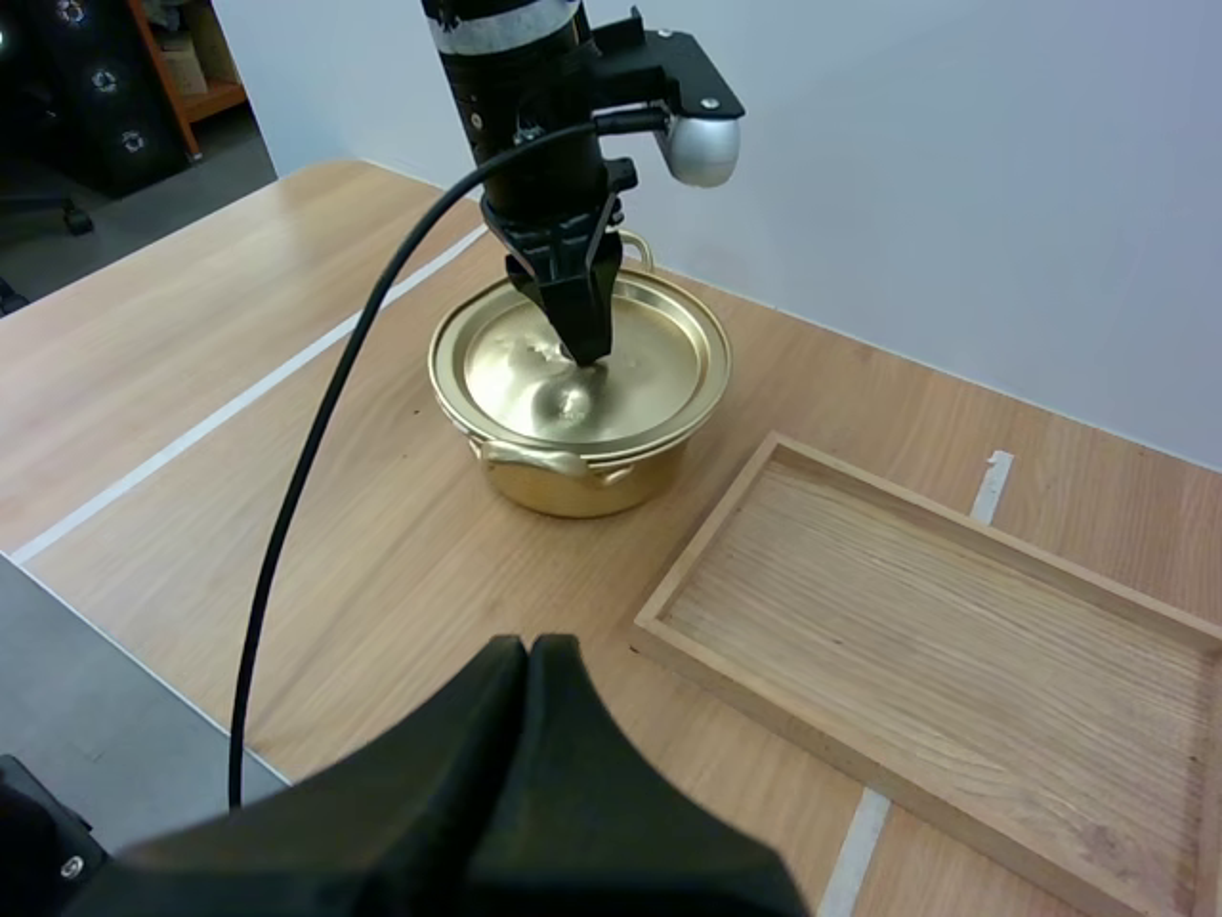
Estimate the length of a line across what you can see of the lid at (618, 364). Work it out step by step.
Actual span ~ 16.5 cm
Endpoints: (433, 383), (728, 354)
Apparent span = sqrt((728 - 433)**2 + (383 - 354)**2) = 296 px
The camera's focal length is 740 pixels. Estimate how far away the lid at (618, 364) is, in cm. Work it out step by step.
Depth = focal length * actual span / apparent span = 740 * 16.5 / 296 = 41.2 cm
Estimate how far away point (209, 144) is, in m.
2.23
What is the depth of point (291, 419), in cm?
48.4
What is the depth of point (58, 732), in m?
1.07
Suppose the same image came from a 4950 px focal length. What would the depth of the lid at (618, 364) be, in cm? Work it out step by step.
Depth = focal length * actual span / apparent span = 4950 * 16.5 / 296 = 275.9 cm
